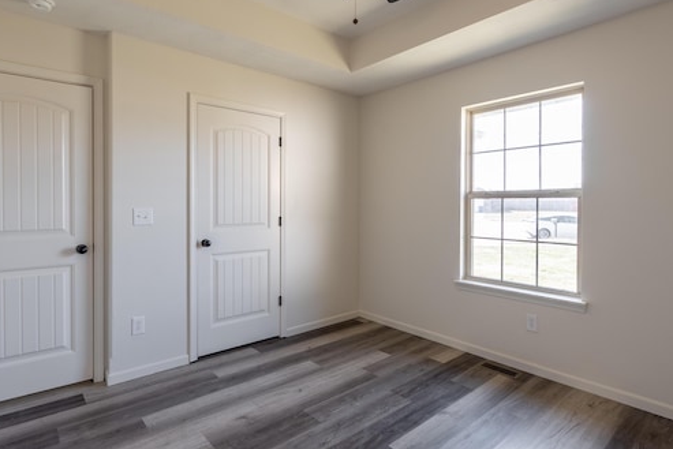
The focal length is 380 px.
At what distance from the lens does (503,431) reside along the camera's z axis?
7.13 feet

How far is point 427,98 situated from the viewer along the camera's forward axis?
135 inches

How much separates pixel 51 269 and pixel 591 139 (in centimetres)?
367

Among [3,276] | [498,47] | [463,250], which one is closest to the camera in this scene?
[3,276]

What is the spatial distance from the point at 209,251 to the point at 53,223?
106 cm

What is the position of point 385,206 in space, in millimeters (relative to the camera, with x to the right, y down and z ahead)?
(503, -189, 3905)

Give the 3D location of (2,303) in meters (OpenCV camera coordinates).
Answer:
(-2.07, 0.49, 2.34)

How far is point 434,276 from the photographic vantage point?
349 cm

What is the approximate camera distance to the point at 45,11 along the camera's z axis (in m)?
2.23

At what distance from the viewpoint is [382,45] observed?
303cm

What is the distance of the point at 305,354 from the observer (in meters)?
3.21

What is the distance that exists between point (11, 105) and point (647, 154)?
12.9ft

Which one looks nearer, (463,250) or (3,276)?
(3,276)

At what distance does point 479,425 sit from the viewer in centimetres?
224

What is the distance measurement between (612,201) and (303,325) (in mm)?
2697

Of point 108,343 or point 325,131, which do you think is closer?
point 108,343

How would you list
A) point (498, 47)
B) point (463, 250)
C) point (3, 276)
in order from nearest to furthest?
point (3, 276) → point (498, 47) → point (463, 250)

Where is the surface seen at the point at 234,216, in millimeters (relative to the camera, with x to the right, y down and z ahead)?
(-874, -75, 3228)

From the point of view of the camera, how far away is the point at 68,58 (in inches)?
97.3

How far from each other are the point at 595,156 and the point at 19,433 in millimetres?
3788

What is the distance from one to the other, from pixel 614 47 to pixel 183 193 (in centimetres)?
312

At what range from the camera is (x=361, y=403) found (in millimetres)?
2457

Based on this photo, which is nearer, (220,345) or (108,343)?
(108,343)
